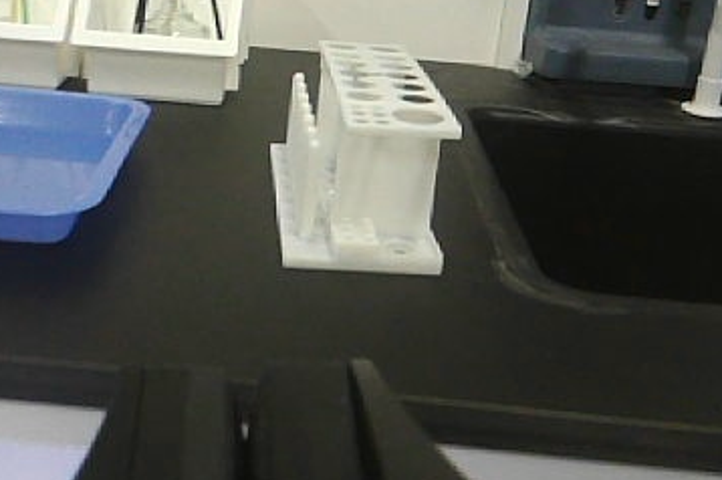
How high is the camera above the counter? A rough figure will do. 272 millimeters
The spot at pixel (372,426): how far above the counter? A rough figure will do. 211 millimeters
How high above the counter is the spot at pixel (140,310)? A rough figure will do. 0 millimeters
